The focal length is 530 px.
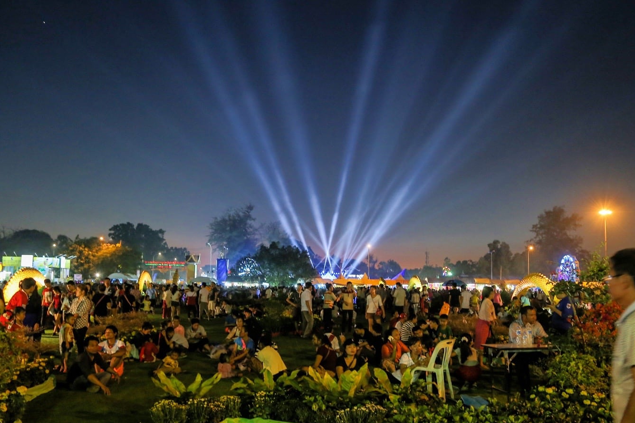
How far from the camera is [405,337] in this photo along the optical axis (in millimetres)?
10759

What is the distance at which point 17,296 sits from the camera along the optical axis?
1173 cm

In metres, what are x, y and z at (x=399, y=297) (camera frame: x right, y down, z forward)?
(2.90, 3.01, 18.46)

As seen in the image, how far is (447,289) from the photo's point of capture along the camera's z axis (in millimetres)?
29119

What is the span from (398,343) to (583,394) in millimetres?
4081

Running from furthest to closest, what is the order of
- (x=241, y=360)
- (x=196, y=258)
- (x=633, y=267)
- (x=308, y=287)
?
(x=196, y=258), (x=308, y=287), (x=241, y=360), (x=633, y=267)

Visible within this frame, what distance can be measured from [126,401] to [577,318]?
7126 mm

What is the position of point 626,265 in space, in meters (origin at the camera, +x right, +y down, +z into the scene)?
(1.55, 0.27, 2.62)

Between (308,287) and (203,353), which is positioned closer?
(203,353)

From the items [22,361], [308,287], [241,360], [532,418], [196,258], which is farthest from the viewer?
[196,258]

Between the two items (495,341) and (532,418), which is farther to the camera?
(495,341)

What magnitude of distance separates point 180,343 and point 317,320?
6.55 meters

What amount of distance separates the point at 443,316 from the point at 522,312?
3.30 meters

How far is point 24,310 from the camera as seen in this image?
11488 millimetres

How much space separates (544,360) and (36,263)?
53.7 metres

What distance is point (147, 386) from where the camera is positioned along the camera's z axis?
30.6 ft

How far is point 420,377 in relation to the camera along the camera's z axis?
8.82 m

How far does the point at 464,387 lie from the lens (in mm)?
9024

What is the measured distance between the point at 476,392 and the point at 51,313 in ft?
44.9

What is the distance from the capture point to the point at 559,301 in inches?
522

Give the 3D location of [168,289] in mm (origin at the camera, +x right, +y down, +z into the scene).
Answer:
(-6116, 3215, 21773)

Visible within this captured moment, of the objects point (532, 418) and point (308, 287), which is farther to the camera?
point (308, 287)

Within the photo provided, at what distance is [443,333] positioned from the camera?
38.5 feet
